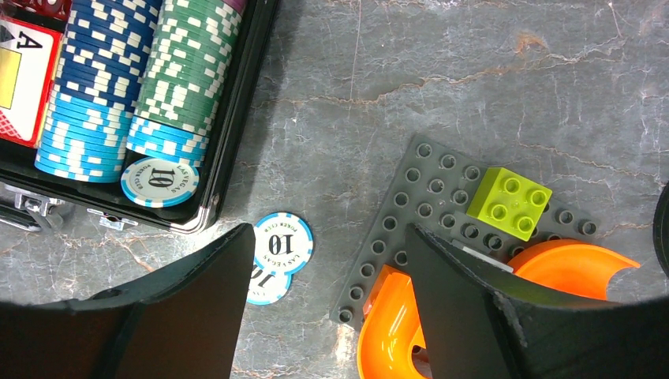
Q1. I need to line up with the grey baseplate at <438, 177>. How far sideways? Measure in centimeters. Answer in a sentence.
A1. My estimate is 6.5 cm right.

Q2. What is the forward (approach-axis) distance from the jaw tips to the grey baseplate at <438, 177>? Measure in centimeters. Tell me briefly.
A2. Something like 5.5 cm.

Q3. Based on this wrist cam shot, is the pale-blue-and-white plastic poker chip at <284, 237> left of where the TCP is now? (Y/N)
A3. Y

